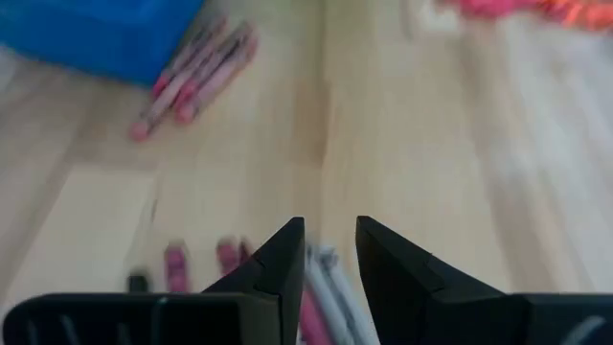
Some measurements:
Find the gripper-frame vertical offset from the pointing axis to the blue basket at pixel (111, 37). I need it in cm. Count up as positive. -> 6.6
Should the TCP slide left or right to align with the blue basket? -> left
How far ahead of the fingertips is the blue basket, measured along the gripper's pointing direction, in cm? -> 7.8
